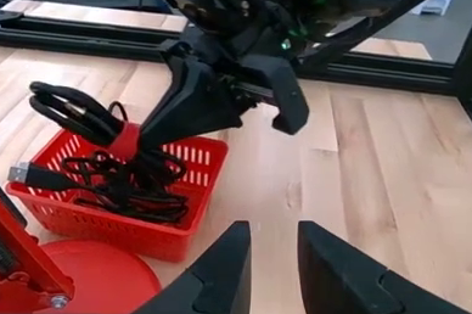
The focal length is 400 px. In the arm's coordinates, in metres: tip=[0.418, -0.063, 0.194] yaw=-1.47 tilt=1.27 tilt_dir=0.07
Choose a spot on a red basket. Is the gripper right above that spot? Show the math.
Red basket: pixel (76, 222)
Spot straight below the gripper: below the image
Offset right in the image ≈ -0.123 m
Offset up in the image ≈ 0.140 m
Image right, in the arm's axes = (cos(yaw), sin(yaw)) = (cos(-1.47), sin(-1.47)) = (0.101, -0.995)
Image up, in the arm's axes = (-sin(yaw), cos(yaw)) = (0.995, 0.101)
Move = offset right × image right + offset up × image up = -0.123 × (0.101, -0.995) + 0.140 × (0.995, 0.101) = (0.127, 0.137) m
Goal = tip + move = (0.418, -0.063) + (0.127, 0.137) = (0.545, 0.074) m
Length of the move = √(0.127² + 0.137²) = 0.187 m
Lined up (within 0.02 m)? 0.187 ≥ 0.02, so no
